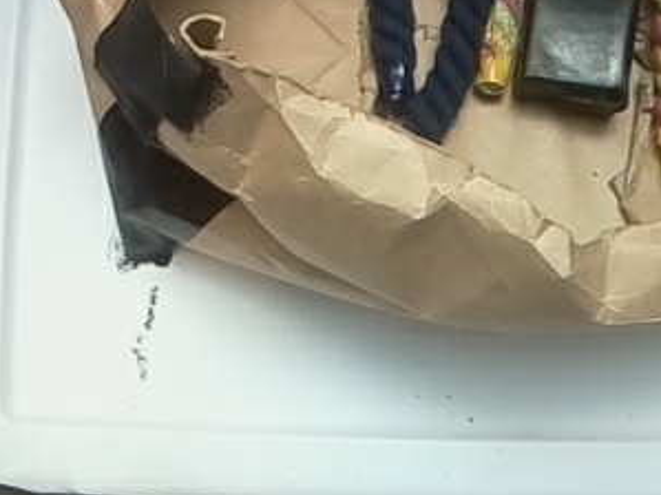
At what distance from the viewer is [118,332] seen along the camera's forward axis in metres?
0.295

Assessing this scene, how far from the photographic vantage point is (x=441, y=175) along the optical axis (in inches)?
7.42

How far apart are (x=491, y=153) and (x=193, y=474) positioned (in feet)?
0.572

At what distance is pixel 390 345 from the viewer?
0.290 meters

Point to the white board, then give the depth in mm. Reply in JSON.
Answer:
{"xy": [452, 405], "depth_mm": 285}

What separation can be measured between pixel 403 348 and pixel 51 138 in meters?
0.170

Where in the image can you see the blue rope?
[427, 3]

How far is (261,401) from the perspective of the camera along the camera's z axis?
0.946 ft

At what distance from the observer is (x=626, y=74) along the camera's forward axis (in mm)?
285

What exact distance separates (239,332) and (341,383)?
0.150ft

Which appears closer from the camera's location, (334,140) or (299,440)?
(334,140)

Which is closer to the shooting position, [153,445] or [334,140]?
[334,140]

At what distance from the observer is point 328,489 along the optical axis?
28.1 cm

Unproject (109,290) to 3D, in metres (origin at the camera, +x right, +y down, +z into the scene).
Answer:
(-0.090, 0.017, 0.299)

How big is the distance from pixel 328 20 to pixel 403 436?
0.171 metres

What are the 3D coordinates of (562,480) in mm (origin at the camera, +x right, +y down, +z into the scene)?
(92, 91, 278)

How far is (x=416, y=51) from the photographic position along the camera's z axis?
0.974 feet

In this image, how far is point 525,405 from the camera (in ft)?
0.932
